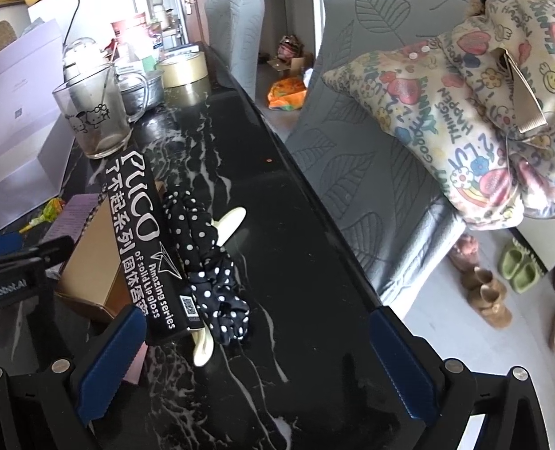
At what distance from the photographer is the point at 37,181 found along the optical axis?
0.732 feet

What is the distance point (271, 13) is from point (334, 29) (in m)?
3.035

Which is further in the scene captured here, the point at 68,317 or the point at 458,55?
the point at 458,55

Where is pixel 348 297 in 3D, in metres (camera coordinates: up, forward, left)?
(-0.044, 0.157, -0.043)

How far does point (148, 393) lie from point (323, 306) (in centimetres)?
11.4

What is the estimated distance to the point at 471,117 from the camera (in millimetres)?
171

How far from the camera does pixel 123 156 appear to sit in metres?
0.147

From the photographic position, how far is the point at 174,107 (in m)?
0.377

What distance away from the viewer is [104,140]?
0.906 ft

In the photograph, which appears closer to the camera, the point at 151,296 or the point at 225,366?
the point at 151,296

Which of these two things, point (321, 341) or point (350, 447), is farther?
point (321, 341)

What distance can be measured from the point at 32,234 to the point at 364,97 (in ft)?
1.267

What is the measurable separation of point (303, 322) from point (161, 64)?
0.526 meters

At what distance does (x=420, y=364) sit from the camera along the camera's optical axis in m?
0.068

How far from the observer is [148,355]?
13.4cm

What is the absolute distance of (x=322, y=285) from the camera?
16.4cm

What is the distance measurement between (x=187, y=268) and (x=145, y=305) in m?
0.030

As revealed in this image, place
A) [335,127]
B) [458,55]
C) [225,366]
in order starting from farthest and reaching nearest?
[335,127], [458,55], [225,366]

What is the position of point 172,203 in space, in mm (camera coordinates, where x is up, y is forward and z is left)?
(13, 147, 59)

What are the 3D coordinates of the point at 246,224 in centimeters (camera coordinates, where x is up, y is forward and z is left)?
(0.0, 20.2, 2.3)

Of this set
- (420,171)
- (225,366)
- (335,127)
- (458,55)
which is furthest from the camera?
(335,127)

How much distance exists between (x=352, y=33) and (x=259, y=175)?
334mm

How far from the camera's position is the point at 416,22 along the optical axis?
26.9 centimetres
